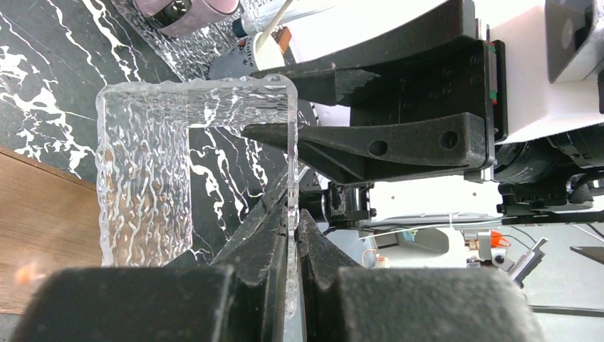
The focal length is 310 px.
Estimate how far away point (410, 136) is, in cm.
14.4
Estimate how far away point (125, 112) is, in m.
0.141
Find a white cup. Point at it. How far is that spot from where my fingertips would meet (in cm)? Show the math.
Where the fingertips would meet: at (291, 210), depth: about 14.9 cm
White cup: at (240, 60), depth: about 38.3 cm
Forward = object depth - fingertip depth = 38.3 - 14.9 = 23.4 cm
Right of the fingertips: about -6.8 cm
Down from the fingertips: about -15.9 cm
Straight-line distance = sqrt(forward^2 + right^2 + down^2) = sqrt(23.4^2 + (-6.8)^2 + (-15.9)^2) = 29.1 cm
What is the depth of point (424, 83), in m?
0.164
